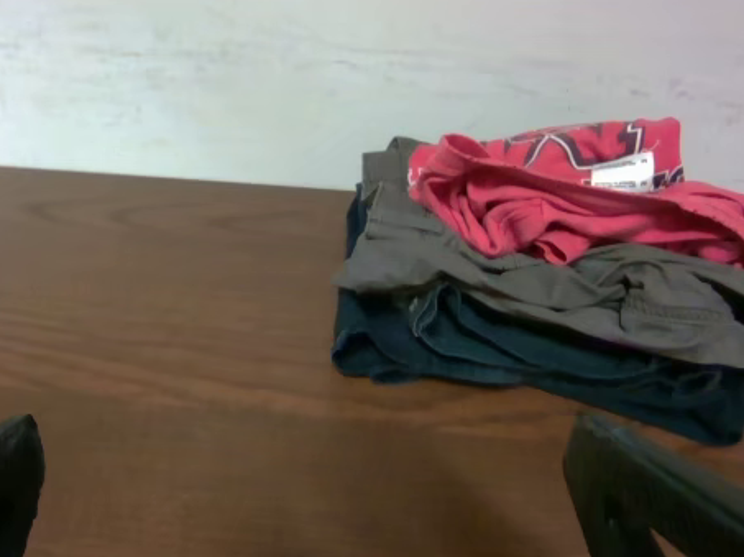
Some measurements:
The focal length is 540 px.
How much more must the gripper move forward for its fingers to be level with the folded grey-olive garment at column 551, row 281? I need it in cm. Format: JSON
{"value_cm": 19.9}
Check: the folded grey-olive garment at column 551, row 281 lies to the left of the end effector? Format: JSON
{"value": false}
